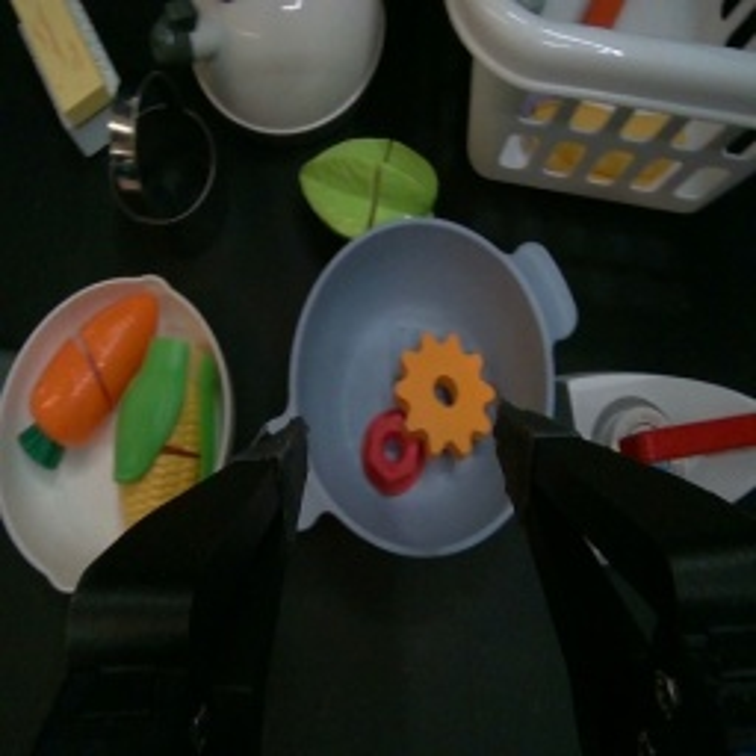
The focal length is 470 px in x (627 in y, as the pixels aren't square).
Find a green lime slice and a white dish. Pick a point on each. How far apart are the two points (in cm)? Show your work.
Green lime slice: at (370, 184), depth ≈ 23.4 cm
White dish: at (282, 45), depth ≈ 23.6 cm
Difference in the image plane ≈ 7.1 cm
Depth difference = 23.6 - 23.4 = 0.2 cm
Total distance = √(difference in the image plane² + depth difference²) = √(7.1² + 0.2²) = 7.1 cm
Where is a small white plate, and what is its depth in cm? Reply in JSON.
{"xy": [54, 488], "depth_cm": 24.4}
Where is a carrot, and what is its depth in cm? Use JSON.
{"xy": [95, 361], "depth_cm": 23.9}
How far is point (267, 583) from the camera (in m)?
0.12
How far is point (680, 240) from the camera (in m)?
0.27
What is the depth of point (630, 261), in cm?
27.1
